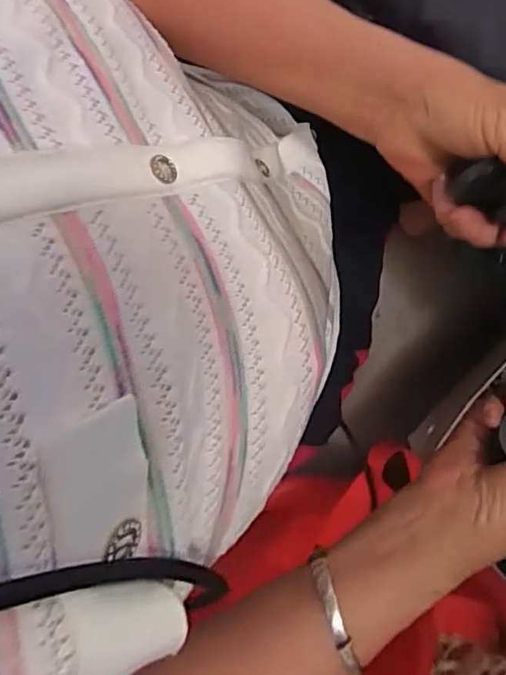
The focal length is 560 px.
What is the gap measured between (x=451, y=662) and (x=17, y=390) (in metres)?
0.72

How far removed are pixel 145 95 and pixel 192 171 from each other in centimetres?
3.8

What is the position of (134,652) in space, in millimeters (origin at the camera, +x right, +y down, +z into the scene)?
(-27, 78, 204)

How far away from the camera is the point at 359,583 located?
0.36 metres

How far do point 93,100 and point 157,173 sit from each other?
0.04m

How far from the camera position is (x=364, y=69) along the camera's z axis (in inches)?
9.57

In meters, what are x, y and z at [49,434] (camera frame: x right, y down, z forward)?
(-0.048, 0.018, 0.174)

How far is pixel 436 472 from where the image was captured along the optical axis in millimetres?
367

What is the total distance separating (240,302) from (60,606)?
0.10m

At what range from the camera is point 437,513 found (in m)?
0.35

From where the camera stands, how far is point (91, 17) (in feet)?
0.73

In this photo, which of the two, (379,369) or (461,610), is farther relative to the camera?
(379,369)

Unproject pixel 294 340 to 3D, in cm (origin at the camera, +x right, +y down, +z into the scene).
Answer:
(1.9, -0.3, 24.4)

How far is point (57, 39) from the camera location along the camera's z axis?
0.21 m

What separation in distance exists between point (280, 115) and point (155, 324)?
22.7 cm

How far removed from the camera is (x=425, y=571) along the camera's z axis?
1.144 ft

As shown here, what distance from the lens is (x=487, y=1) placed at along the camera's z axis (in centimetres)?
29.9

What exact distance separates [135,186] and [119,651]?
0.14 meters

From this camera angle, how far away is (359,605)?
35.6cm
